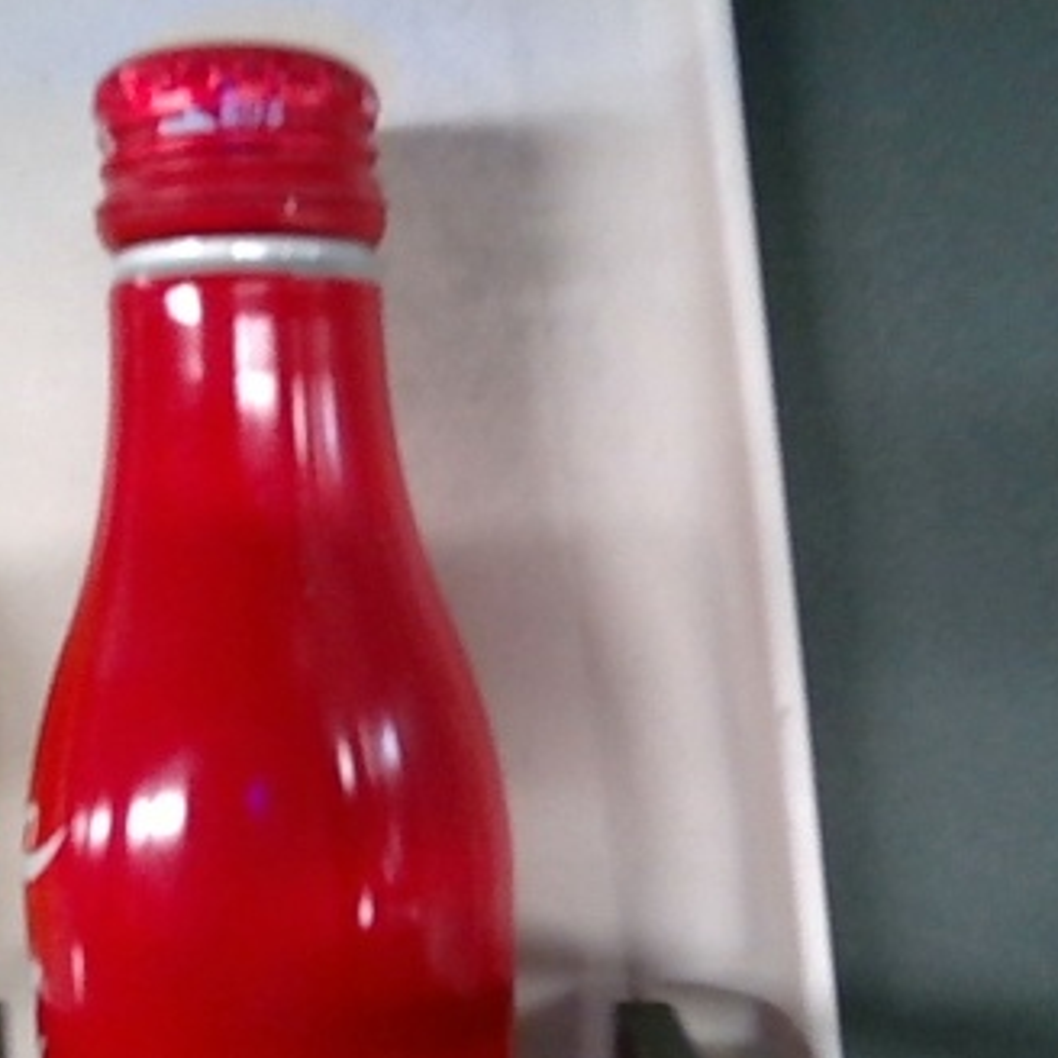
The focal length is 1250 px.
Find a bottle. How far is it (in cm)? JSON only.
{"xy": [269, 827], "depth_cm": 11.1}
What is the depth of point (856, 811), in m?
0.146
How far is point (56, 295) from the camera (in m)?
0.162
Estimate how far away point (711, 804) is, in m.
0.148
